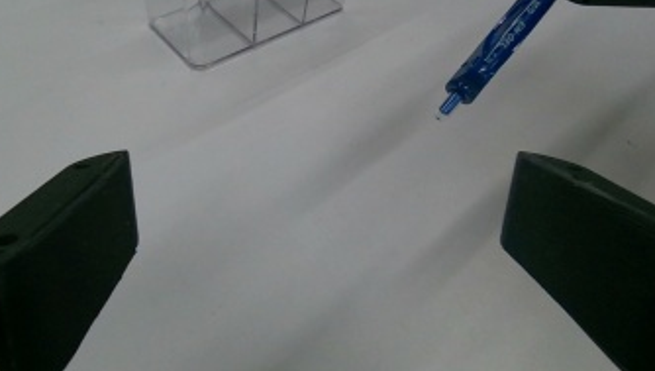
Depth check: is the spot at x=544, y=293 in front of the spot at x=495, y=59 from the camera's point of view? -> No.
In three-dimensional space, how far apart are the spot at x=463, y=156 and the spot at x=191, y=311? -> Roughly 162mm.
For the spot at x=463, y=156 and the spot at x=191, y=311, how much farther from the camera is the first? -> That's about 74mm.
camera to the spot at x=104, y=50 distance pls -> The spot at x=104, y=50 sits about 239mm away.
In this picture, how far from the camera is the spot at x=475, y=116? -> I'd say 260mm.
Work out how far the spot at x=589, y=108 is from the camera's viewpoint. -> I'd say 284mm.
